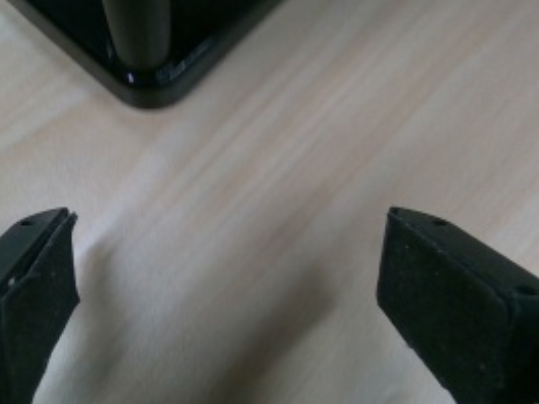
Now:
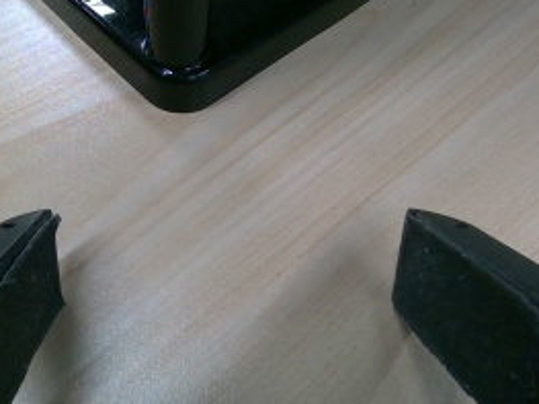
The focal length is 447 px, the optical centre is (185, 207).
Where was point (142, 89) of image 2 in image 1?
[111, 88]
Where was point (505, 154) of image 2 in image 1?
[469, 125]
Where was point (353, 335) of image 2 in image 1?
[328, 320]
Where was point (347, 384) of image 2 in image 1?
[323, 364]
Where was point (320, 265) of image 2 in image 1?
[298, 259]
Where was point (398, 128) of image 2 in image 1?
[369, 105]
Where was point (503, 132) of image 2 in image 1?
[469, 100]
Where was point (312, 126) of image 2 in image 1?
[285, 112]
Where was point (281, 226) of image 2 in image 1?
[261, 224]
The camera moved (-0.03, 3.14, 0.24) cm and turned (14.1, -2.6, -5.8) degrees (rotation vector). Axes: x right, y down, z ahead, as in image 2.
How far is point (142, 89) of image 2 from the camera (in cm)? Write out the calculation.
In image 1: (111, 88)
Lens distortion: small
Corrected for the turn = (111, 88) rotated by (-14.1, 2.6, 5.8) degrees = (140, 195)
Disparity in y = 195 − 89 = 106 px
Pixels from centre = 195 − 207 = -12 px
Depth = (focal length × move down − pixels from centre × move ahead) / disparity = (447 × 3.14 − (-12) × 0.24) / 106 = (1403.58 − (-2.88)) / 106 = 1406.46 / 106 = 13.3 cm
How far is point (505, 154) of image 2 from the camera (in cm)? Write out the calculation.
In image 1: (469, 125)
Lens distortion: small
Corrected for the turn = (469, 125) rotated by (-14.1, 2.6, 5.8) degrees = (498, 266)
Disparity in y = 266 − 154 = 112 px
Pixels from centre = 266 − 207 = 59 px
Depth = (focal length × move down − pixels from centre × move ahead) / disparity = (447 × 3.14 − 59 × 0.24) / 112 = (1403.58 − 14.16) / 112 = 1389.42 / 112 = 12.4 cm
